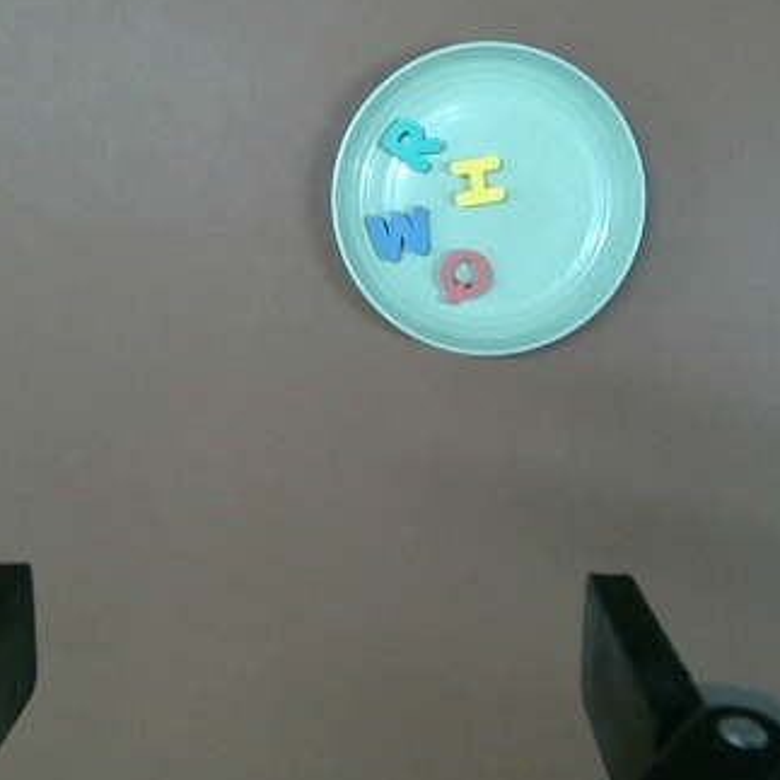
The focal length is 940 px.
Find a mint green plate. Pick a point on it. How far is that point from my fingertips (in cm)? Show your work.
Where the fingertips would meet: pixel (311, 620), depth ~ 16.4 cm
Mint green plate: pixel (559, 242), depth ~ 61.6 cm
Forward = object depth - fingertip depth = 61.6 - 16.4 = 45.2 cm
Right of the fingertips ~ 13.5 cm
Down from the fingertips ~ -7.8 cm
Distance = sqrt(forward**2 + right**2 + down**2) = sqrt(45.2**2 + 13.5**2 + (-7.8)**2) = 47.8 cm
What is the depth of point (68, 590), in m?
0.642
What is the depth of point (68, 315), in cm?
63.3
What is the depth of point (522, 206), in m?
0.617
